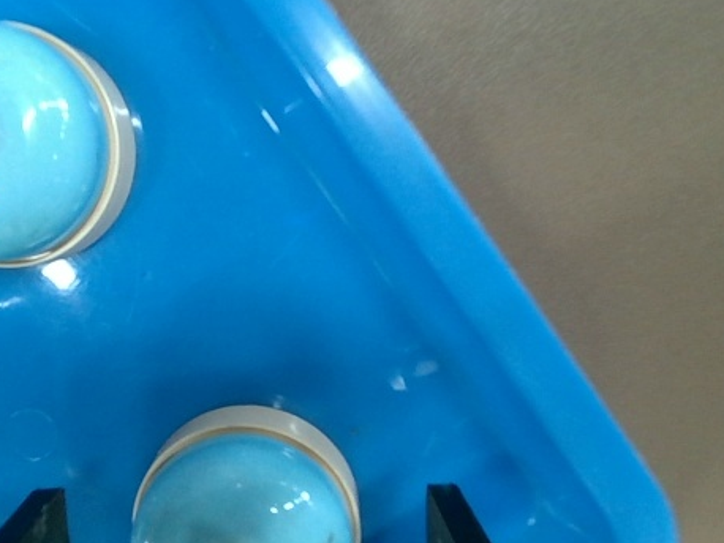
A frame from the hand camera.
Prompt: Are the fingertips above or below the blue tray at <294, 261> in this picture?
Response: In the picture, the fingertips are below the blue tray at <294, 261>.

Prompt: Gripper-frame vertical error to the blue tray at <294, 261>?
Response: Shift 2.4 inches up.

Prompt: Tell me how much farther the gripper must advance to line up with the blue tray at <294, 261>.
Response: About 0.7 inches along the axis.

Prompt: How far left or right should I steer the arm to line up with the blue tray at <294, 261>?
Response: About 0.5 inches to the right.

